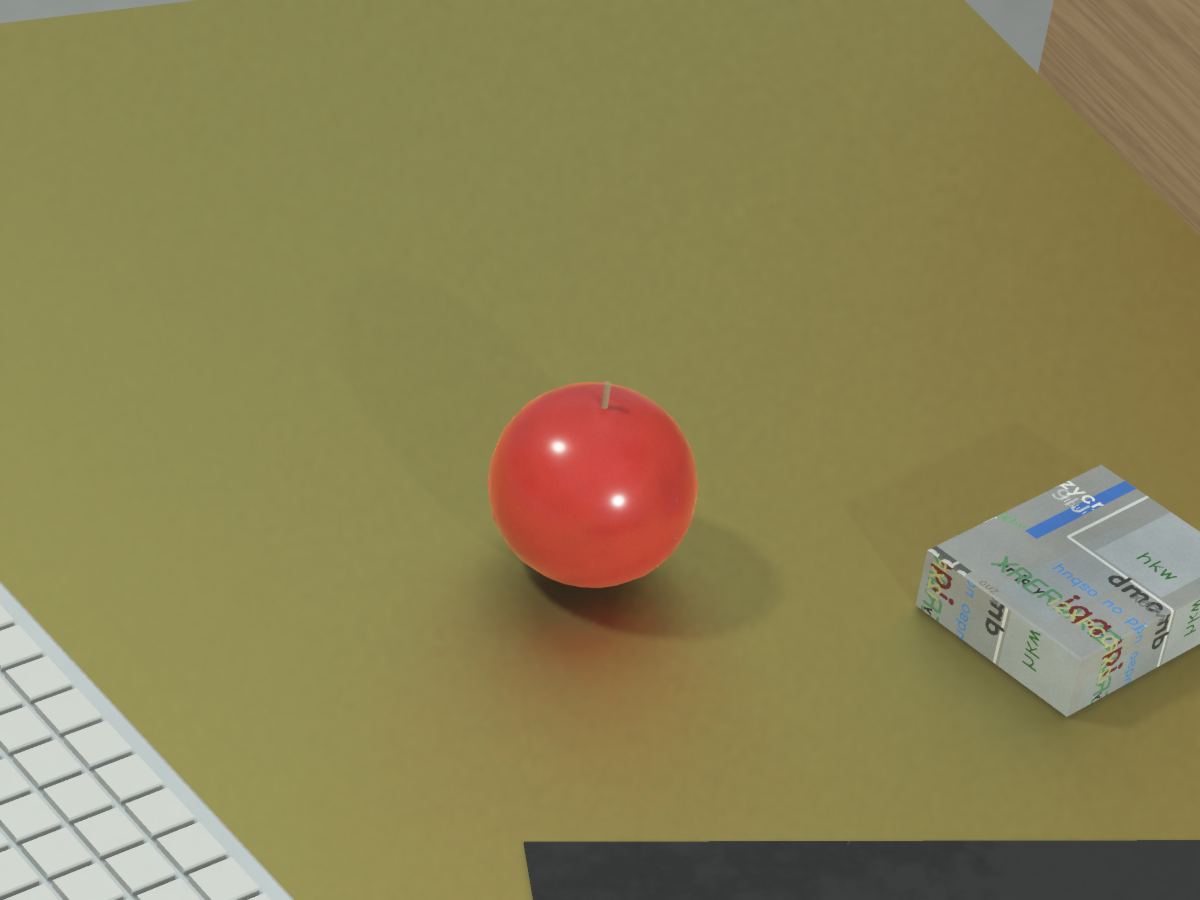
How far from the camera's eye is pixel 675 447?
129.3 centimetres

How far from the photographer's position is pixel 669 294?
148.0 cm

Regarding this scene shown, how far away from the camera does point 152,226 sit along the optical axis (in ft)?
4.840

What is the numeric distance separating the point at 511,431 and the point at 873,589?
5.88 inches

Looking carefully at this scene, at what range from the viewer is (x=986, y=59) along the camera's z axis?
1668 millimetres

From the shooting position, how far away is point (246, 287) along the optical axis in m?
1.448

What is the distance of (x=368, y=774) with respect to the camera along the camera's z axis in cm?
122.3

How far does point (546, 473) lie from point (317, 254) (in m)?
0.234

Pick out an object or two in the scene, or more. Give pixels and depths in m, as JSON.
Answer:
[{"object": "box", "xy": [1071, 588], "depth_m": 1.308}]

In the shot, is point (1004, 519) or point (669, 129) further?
point (669, 129)

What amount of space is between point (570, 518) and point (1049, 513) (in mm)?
188

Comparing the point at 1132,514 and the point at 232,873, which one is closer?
the point at 232,873

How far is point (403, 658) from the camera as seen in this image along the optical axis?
4.180 ft

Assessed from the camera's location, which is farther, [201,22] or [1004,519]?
[201,22]

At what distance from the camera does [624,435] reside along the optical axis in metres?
1.281

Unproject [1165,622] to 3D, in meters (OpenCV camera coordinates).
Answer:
(0.202, 0.062, 1.305)

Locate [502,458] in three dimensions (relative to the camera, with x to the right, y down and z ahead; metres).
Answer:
(-0.035, 0.003, 1.293)
